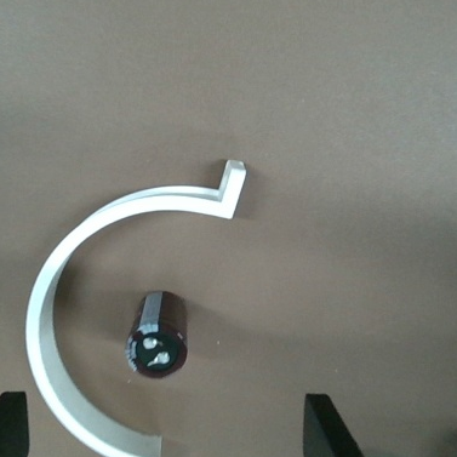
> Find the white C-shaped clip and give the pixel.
column 45, row 346
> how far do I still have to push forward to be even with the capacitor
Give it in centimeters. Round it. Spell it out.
Six centimetres
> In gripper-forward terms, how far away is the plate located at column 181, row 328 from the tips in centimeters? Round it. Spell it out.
No plate in view
